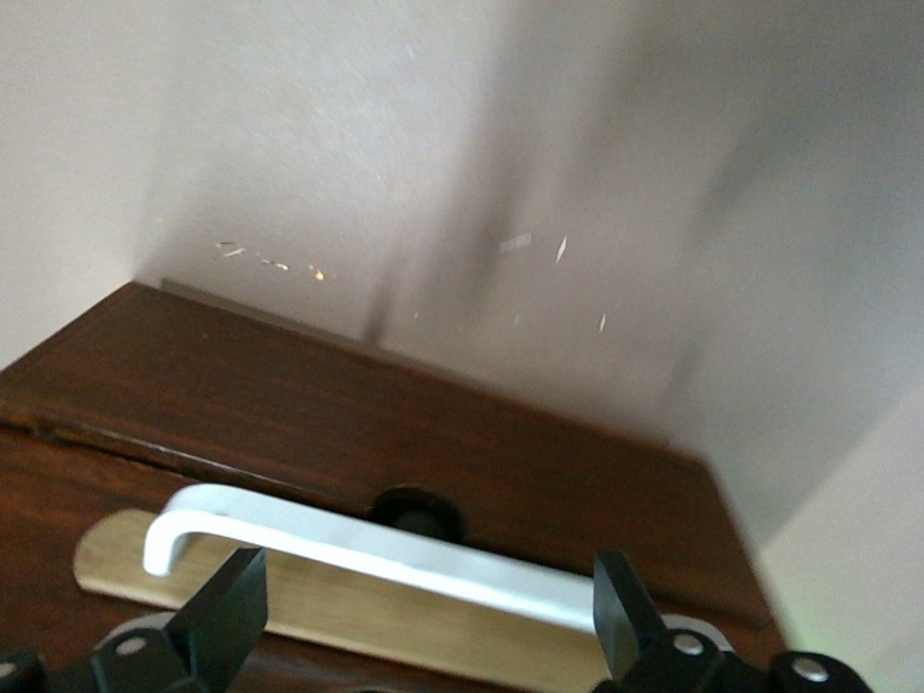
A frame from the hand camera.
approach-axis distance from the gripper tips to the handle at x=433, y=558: 7 millimeters.
